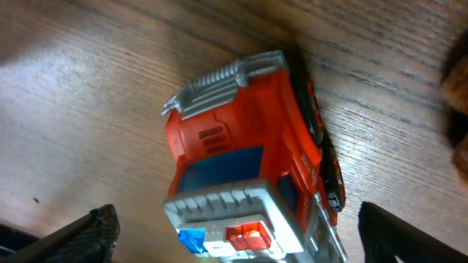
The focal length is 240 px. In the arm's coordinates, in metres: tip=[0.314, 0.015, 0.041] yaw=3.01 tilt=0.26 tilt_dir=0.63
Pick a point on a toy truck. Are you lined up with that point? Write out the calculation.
Toy truck: pixel (254, 201)
Going straight down, the gripper lands at: (249, 139)
Error right in the image: about 0.009 m
Error up in the image: about 0.029 m, ignoring height (the point only appears below the landing spot because of the viewpoint)
Image right, in the arm's axes = (cos(yaw), sin(yaw)) = (cos(3.01), sin(3.01)) = (-0.991, 0.131)
Image up, in the arm's axes = (-sin(yaw), cos(yaw)) = (-0.131, -0.991)
Move = error right * image right + error up * image up = 0.009 * (-0.991, 0.131) + 0.029 * (-0.131, -0.991) = (-0.013, -0.028) m
Goal = tip + move = (0.314, 0.015) + (-0.013, -0.028) = (0.301, -0.013) m
Length of the move = sqrt((-0.013)^2 + (-0.028)^2) = 0.031 m
Lined up (within 0.02 m)? 0.031 >= 0.02, so no
